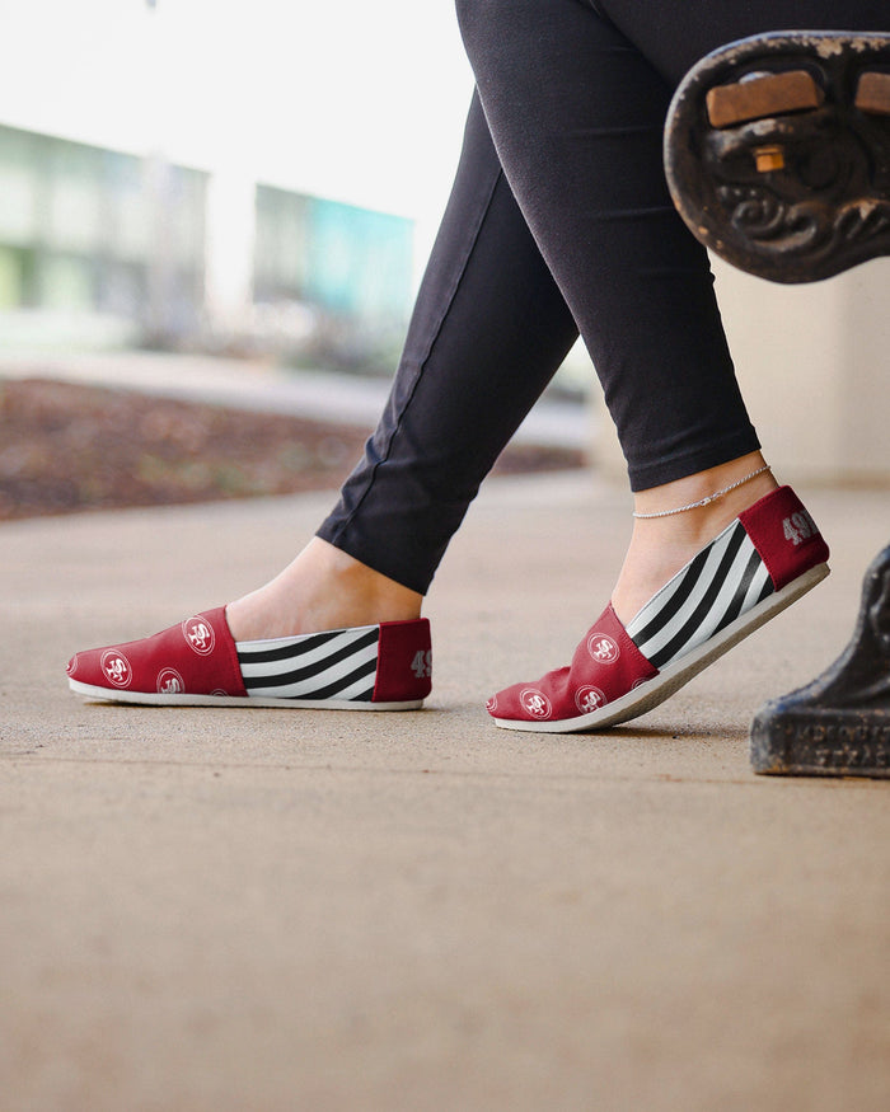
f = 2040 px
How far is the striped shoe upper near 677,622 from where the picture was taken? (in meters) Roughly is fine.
1.3m.
